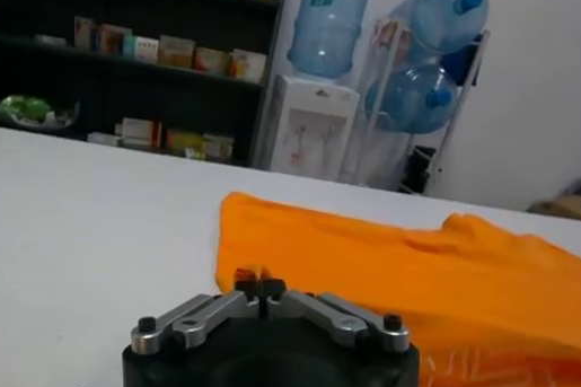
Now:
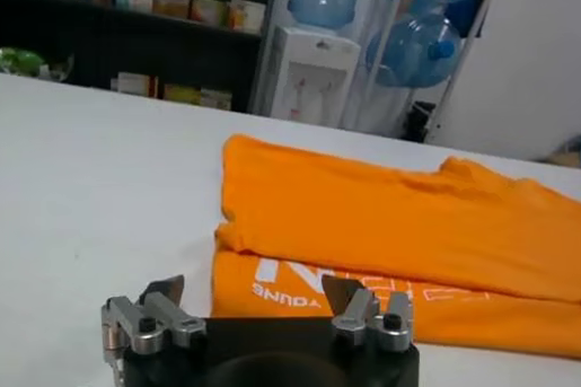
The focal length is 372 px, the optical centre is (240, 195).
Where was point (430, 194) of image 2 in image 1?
[433, 255]
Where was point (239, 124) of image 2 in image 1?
[238, 180]
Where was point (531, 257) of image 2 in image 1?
[545, 330]
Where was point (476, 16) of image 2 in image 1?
[471, 66]
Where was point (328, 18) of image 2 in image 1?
[327, 68]
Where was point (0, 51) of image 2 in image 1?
[9, 99]
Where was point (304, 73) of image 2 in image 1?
[304, 120]
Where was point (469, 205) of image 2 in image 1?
[475, 268]
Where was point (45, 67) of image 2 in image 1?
[51, 113]
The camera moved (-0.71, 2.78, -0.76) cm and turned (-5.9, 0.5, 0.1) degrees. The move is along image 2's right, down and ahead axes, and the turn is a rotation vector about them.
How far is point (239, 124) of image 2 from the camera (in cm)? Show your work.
Match in image 1: (238, 180)
Lens distortion: small
Without the rotation = (238, 180) rotated by (5.9, -0.5, -0.1) degrees = (235, 141)
Disparity in y = 141 − 124 = 17 px
Pixels from centre = 141 − 195 = -54 px
Depth = (focal length × move down − pixels from centre × move ahead) ÷ disparity = (372 × 2.78 − (-54) × (-0.76)) ÷ 17 = (1034.16 − 41.04) ÷ 17 = 993.12 ÷ 17 = 58.4 cm
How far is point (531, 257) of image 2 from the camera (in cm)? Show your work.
Match in image 1: (545, 330)
Lens distortion: small
Without the rotation = (545, 330) rotated by (5.9, -0.5, -0.1) degrees = (531, 287)
Disparity in y = 287 − 257 = 30 px
Pixels from centre = 287 − 195 = 92 px
Depth = (focal length × move down − pixels from centre × move ahead) ÷ disparity = (372 × 2.78 − 92 × (-0.76)) ÷ 30 = (1034.16 − (-69.92)) ÷ 30 = 1104.08 ÷ 30 = 36.8 cm
